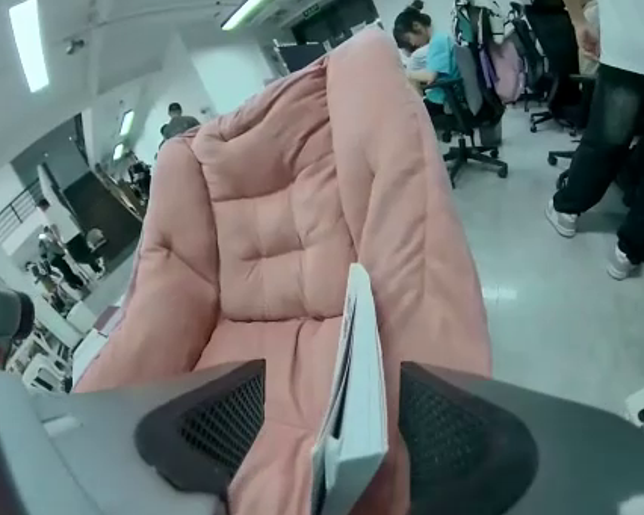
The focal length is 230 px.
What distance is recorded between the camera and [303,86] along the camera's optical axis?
0.374 meters

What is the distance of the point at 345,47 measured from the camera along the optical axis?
1.053 feet

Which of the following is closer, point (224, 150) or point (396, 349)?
point (396, 349)

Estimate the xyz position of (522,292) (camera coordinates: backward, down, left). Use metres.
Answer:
(-0.735, 0.145, -0.810)

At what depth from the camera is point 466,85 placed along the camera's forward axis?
0.969 metres

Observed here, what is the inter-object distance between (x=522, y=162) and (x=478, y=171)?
15.79 inches

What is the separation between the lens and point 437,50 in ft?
3.174

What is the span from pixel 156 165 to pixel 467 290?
0.714 m

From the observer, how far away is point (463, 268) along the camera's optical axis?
0.164 metres

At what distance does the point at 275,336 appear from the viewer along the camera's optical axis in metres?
0.437

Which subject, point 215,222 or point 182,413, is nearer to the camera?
point 182,413

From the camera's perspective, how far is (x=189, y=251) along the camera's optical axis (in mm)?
500

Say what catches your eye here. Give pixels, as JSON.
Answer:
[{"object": "book", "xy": [362, 358]}]

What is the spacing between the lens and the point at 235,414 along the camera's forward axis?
0.071m

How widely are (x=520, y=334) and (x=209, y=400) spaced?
3.179ft

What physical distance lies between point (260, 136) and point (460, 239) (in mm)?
412

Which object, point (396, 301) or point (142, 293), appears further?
point (142, 293)

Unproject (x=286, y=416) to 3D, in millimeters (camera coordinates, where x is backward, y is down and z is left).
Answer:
(-321, 252, 59)
